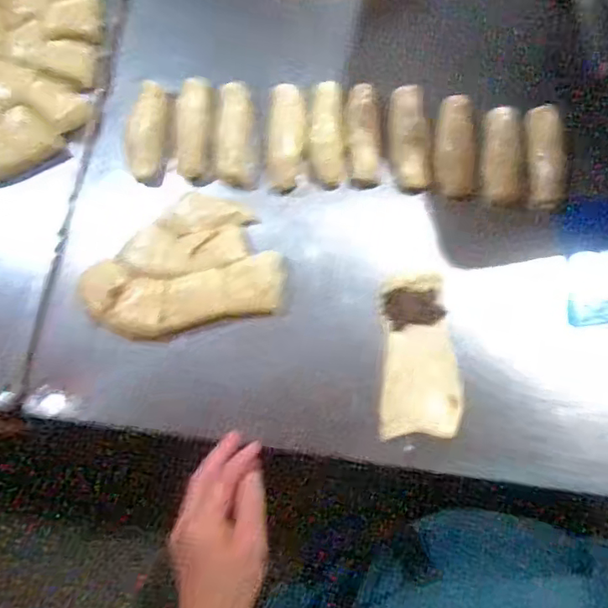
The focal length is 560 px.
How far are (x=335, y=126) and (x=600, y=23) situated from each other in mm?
273

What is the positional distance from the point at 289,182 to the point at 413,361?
0.215 metres

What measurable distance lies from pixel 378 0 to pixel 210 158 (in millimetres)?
241

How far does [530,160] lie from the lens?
514 millimetres

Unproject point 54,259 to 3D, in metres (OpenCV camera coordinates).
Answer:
(-0.247, -0.046, 0.631)

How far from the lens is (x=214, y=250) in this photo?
1.851 feet

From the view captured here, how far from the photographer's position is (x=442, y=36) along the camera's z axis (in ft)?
1.807

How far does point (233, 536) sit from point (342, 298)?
0.719 ft

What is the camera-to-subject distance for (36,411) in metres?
0.607

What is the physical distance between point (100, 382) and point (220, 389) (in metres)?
0.116

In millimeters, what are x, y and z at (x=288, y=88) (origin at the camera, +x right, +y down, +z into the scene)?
(-12, -214, 563)

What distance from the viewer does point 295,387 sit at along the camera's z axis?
0.546 meters

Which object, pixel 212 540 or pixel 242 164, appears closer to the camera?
pixel 212 540

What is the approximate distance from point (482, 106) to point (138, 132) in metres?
0.344

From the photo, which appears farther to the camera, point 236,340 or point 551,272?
point 236,340

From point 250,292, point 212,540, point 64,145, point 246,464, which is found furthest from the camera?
point 64,145

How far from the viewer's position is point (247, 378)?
1.829 feet

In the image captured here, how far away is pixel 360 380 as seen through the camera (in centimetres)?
53.2

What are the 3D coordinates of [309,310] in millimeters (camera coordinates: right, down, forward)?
(9, 6, 545)

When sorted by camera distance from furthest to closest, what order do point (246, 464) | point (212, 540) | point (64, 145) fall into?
point (64, 145) > point (246, 464) > point (212, 540)

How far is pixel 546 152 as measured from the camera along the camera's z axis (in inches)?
20.09

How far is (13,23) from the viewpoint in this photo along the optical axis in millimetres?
645
